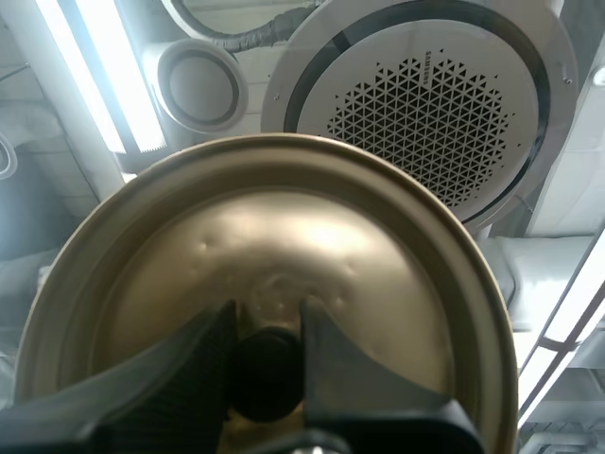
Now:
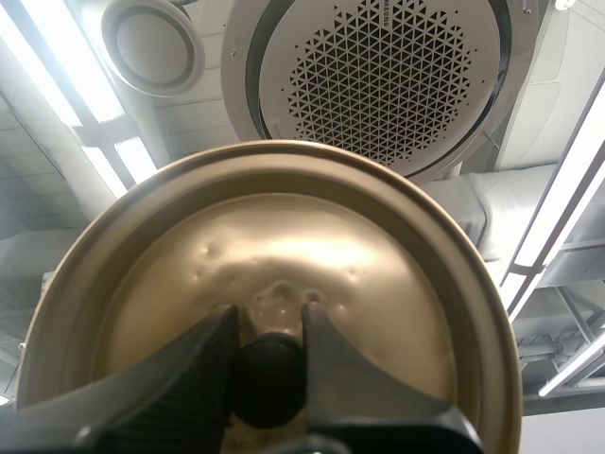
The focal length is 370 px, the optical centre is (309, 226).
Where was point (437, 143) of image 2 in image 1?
[468, 202]
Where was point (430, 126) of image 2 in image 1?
[462, 184]
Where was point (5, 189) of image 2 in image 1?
[44, 207]
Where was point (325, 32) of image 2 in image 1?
[366, 86]
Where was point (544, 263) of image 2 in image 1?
[578, 340]
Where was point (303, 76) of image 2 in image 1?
[341, 124]
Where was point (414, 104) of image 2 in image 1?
[448, 161]
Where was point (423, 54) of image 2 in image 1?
[460, 114]
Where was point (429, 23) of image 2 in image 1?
[468, 85]
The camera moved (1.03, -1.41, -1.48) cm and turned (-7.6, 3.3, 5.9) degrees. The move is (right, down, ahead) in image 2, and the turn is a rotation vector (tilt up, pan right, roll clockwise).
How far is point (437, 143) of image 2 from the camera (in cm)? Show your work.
Match in image 1: (468, 202)
Lens distortion: small
Without the rotation = (468, 202) rotated by (7.6, -3.3, -5.9) degrees = (440, 138)
Shift in y = 138 − 143 = -5 px, too small to triangulate
Estimated depth ≈ 132.6 cm
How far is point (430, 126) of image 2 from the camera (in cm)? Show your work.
Match in image 1: (462, 184)
Lens distortion: small
Without the rotation = (462, 184) rotated by (7.6, -3.3, -5.9) degrees = (434, 120)
Shift in y = 120 − 126 = -6 px, too small to triangulate
Estimated depth ≈ 127.1 cm
